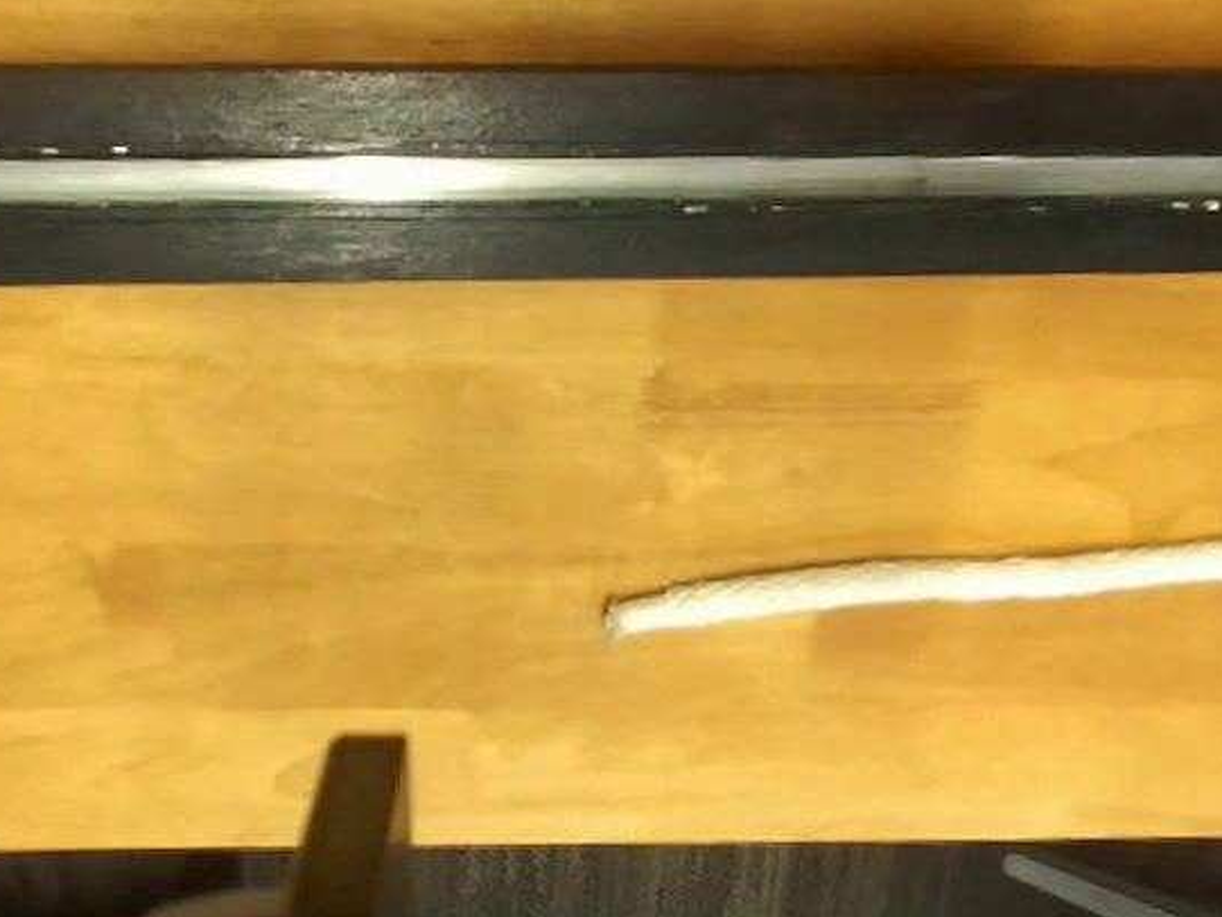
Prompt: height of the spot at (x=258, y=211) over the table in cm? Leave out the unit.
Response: 6

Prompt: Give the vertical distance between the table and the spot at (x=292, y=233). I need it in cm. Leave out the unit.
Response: 6

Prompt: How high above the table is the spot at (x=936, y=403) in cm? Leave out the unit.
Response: 0

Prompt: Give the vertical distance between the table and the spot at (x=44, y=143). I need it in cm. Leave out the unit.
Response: 6

